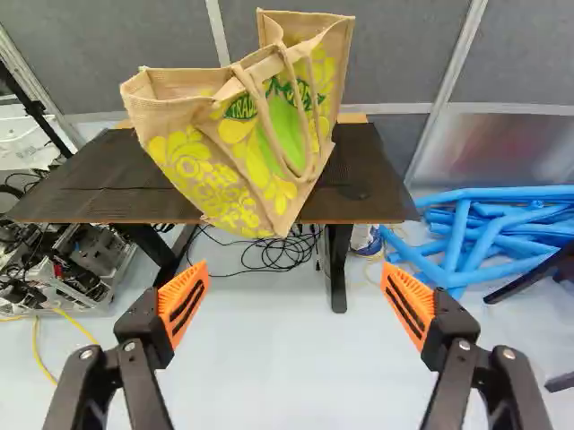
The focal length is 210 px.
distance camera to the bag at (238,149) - 37.8 centimetres
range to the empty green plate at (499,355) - can't see any empty green plate
